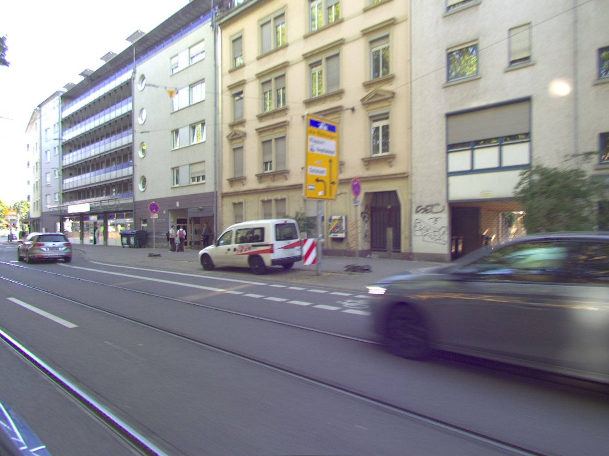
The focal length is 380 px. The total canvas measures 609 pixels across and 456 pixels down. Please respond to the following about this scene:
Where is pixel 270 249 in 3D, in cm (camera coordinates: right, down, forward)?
(-109, 66, 1214)

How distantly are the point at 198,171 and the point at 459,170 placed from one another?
1794cm

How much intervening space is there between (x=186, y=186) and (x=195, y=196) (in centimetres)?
142

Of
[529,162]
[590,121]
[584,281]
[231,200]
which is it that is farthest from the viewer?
[231,200]

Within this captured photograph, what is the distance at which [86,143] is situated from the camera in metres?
44.9

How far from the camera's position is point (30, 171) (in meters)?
60.5

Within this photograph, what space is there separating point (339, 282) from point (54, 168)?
1946 inches

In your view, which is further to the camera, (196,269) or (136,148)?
(136,148)

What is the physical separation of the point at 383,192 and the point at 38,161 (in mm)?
50957

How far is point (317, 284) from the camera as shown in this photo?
999cm

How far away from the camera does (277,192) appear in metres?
21.2

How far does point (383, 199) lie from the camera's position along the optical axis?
17.6 metres

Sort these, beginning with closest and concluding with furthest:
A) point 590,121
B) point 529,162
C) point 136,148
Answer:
point 590,121 → point 529,162 → point 136,148

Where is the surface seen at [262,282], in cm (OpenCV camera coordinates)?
(-116, 146, 1046)

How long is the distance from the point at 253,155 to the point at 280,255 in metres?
11.6

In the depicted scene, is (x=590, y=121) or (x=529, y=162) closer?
(x=590, y=121)

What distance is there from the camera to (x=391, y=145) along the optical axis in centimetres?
2023

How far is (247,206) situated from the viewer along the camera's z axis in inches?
902

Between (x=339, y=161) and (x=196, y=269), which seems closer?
(x=339, y=161)

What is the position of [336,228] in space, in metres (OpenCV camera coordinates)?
(1.53, 0.05, 17.97)

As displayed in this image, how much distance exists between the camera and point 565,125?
40.1ft

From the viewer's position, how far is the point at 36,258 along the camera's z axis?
57.7 ft

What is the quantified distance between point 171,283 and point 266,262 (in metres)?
3.01
